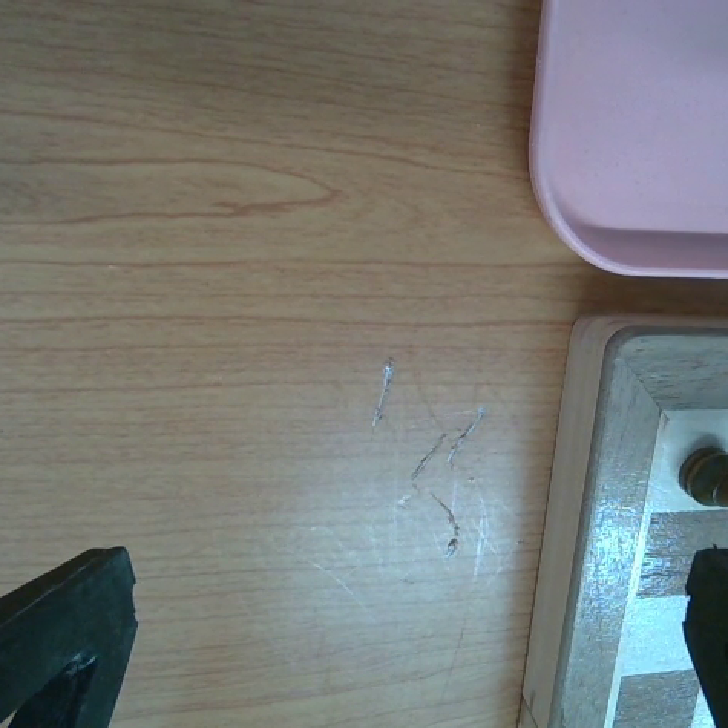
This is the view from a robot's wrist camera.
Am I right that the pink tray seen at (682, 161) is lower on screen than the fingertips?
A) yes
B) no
B

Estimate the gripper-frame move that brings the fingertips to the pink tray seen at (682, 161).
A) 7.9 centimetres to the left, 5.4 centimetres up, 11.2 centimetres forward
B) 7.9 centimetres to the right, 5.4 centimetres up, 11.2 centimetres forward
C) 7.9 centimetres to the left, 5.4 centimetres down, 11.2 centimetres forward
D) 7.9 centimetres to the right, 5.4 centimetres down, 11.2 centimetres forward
B

